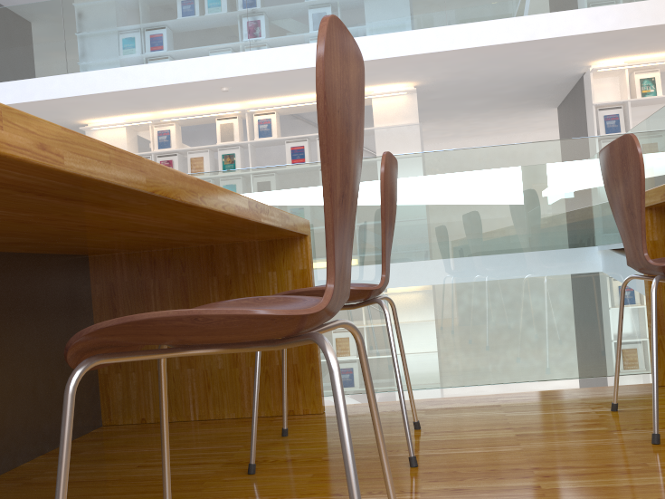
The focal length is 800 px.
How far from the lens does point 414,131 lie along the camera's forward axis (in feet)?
27.7

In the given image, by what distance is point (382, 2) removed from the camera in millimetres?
7427

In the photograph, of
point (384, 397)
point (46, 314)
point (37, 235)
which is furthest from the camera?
point (384, 397)

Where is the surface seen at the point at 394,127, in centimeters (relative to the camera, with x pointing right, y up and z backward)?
(65, 128, -848)

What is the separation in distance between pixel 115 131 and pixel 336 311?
8.36 meters

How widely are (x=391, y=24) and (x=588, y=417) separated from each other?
19.2 ft

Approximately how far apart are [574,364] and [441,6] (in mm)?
5422

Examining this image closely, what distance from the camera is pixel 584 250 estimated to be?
8.49ft

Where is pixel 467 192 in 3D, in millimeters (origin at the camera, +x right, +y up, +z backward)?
(434, 183, -2608)

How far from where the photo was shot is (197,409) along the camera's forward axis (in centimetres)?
253

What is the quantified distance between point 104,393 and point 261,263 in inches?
26.4

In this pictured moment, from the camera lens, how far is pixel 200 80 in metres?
7.51

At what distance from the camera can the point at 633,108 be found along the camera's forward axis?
35.9 feet

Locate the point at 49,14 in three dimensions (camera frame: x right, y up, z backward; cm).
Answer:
(-276, 229, -783)

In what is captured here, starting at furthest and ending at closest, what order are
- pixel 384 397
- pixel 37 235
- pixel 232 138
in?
1. pixel 384 397
2. pixel 232 138
3. pixel 37 235

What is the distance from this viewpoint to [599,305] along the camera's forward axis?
2.58 meters

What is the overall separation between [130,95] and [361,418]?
6187 millimetres

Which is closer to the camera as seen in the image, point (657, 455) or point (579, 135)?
point (657, 455)

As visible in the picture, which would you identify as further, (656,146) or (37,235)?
(656,146)

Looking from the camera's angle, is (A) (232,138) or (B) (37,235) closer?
(B) (37,235)

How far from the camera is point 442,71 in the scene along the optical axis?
797cm

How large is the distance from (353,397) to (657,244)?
24.4ft

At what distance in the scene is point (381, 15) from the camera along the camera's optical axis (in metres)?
7.42
